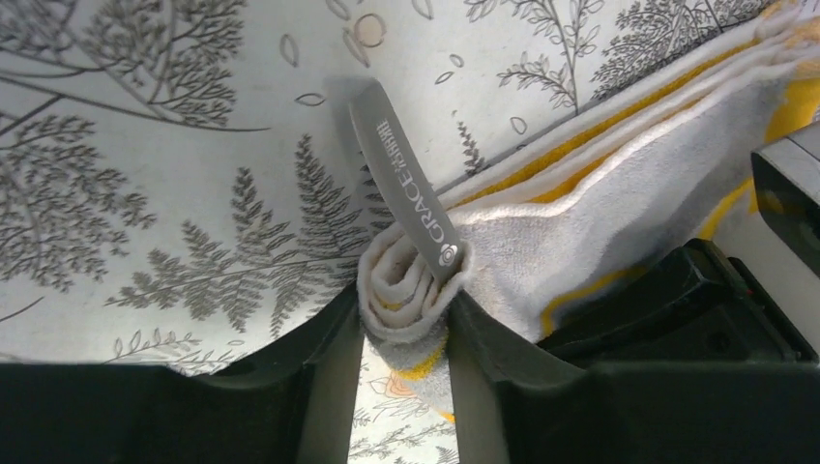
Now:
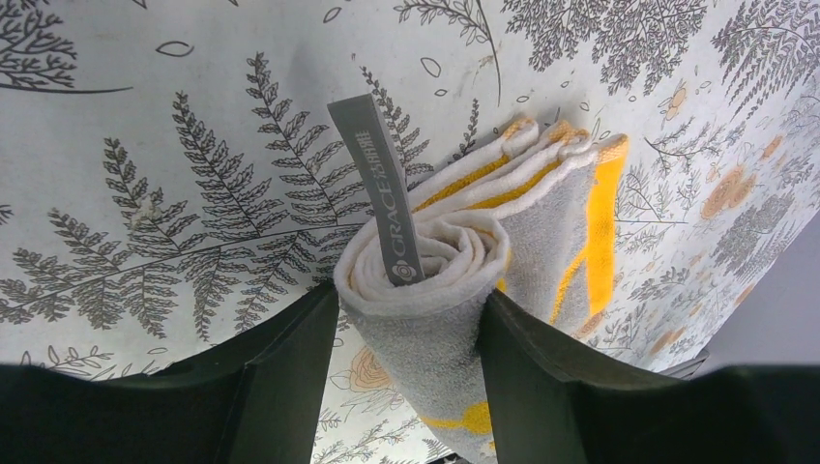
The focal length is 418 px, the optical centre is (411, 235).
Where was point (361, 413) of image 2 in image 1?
[389, 416]
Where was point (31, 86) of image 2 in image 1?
[194, 124]
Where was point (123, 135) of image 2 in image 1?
[253, 166]
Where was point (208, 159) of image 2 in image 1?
[314, 189]
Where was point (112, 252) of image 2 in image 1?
[221, 259]
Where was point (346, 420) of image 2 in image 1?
[375, 421]
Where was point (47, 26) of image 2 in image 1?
[220, 79]
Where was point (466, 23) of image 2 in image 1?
[557, 90]
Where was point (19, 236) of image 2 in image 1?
[156, 239]
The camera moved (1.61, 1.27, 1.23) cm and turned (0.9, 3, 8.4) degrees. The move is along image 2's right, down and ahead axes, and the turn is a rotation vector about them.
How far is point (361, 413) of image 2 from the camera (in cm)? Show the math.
In image 1: (389, 416)
Lens distortion: small
With the camera's turn undone = (389, 416) rotated by (-0.9, -3, -8.4) degrees = (394, 427)
Disparity in x = 394 − 361 = 33 px
Pixels from centre = 394 − 411 = -17 px
Depth = (focal length × move right − pixels from centre × move ahead) ÷ disparity = (418 × 1.61 − (-17) × 1.23) ÷ 33 = (672.98 − (-20.91)) ÷ 33 = 693.89 ÷ 33 = 21.0 cm
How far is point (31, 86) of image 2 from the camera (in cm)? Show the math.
In image 1: (194, 124)
Lens distortion: small
With the camera's turn undone = (194, 124) rotated by (-0.9, -3, -8.4) degrees = (152, 163)
Disparity in x = 152 − 31 = 121 px
Pixels from centre = 152 − 411 = -259 px
Depth = (focal length × move right − pixels from centre × move ahead) ÷ disparity = (418 × 1.61 − (-259) × 1.23) ÷ 121 = (672.98 − (-318.57)) ÷ 121 = 991.55 ÷ 121 = 8.2 cm
